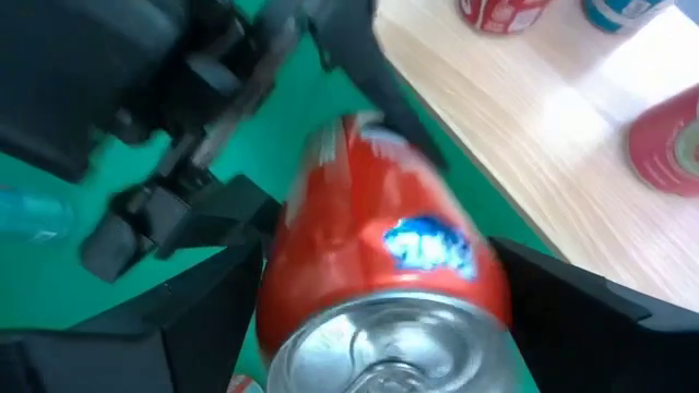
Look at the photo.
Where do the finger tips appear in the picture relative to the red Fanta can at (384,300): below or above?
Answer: above
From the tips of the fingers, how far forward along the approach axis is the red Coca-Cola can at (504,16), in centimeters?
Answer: 17.0 cm
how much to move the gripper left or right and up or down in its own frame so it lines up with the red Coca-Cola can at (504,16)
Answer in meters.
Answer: 0.095 m to the right and 0.084 m up
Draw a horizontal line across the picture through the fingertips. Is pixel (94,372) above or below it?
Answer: below
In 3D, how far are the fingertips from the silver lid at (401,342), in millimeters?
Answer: 38 mm
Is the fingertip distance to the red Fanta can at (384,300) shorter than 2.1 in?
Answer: yes
